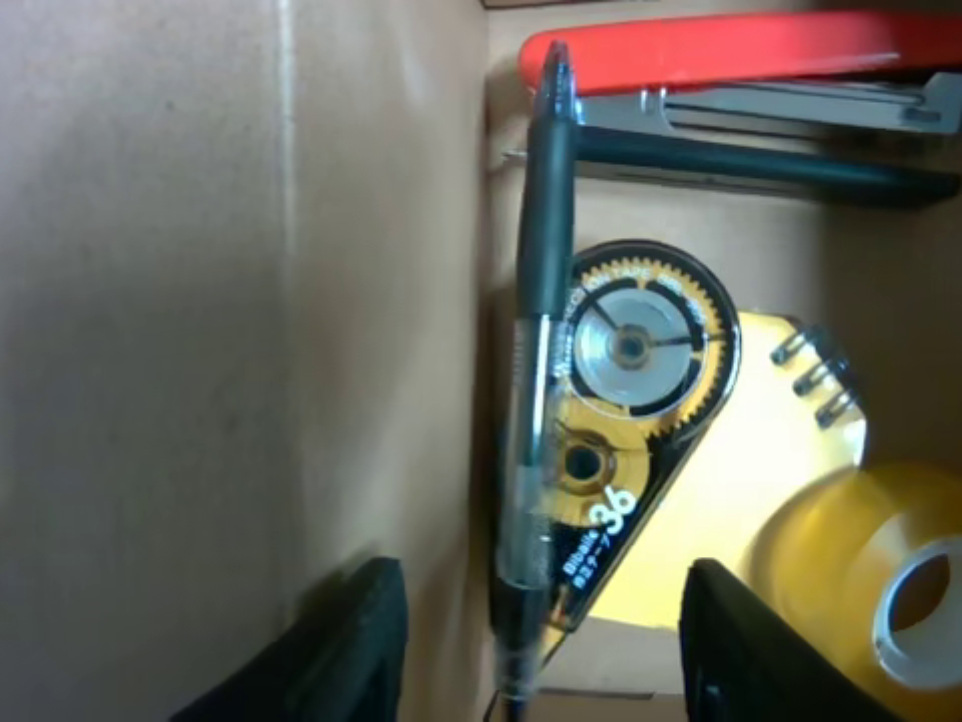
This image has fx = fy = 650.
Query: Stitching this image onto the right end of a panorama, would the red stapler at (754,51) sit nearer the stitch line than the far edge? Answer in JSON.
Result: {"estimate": "no"}
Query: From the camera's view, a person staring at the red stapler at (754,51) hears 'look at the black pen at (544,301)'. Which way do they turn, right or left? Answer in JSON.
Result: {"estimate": "left"}
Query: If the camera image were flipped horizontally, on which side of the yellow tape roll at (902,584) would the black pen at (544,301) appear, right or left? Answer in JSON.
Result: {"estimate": "right"}
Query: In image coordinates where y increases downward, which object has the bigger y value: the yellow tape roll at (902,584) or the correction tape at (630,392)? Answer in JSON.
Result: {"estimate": "the yellow tape roll"}
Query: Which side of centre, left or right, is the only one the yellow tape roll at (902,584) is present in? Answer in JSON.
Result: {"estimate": "right"}
